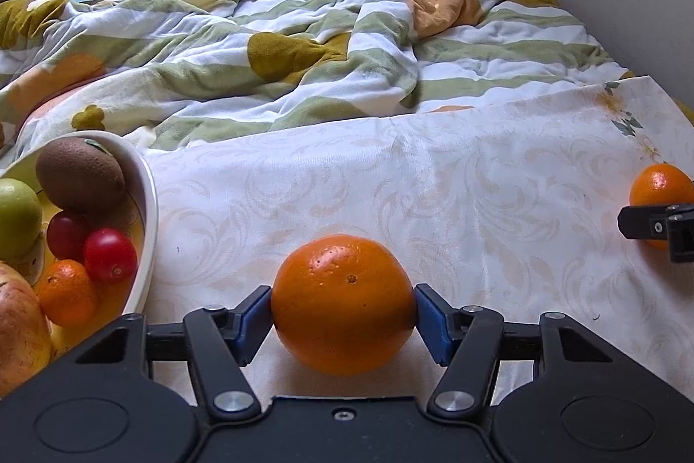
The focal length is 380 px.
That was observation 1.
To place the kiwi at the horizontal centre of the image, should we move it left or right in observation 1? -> Right
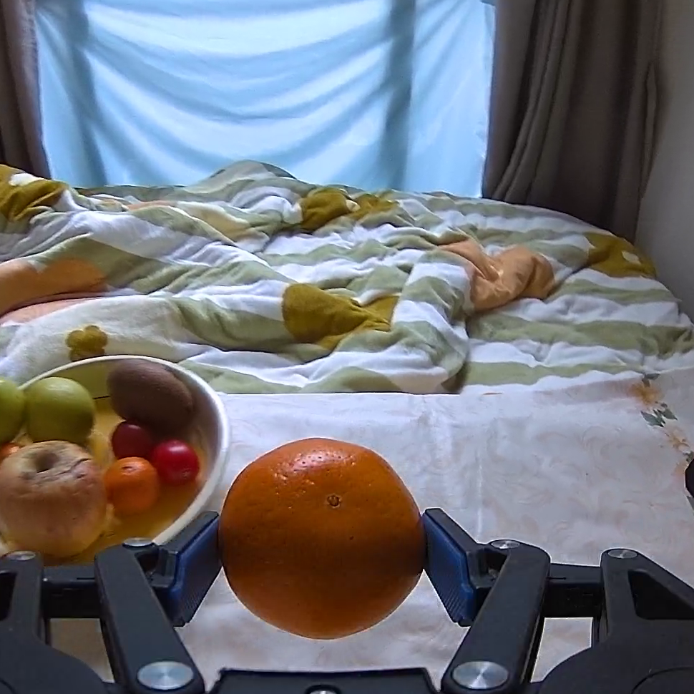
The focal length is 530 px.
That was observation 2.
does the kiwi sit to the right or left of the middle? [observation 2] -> Left
